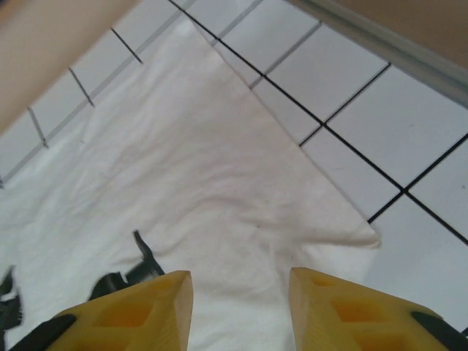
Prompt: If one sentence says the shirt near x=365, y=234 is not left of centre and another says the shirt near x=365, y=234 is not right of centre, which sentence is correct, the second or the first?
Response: the first

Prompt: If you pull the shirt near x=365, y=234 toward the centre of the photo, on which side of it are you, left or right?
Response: left

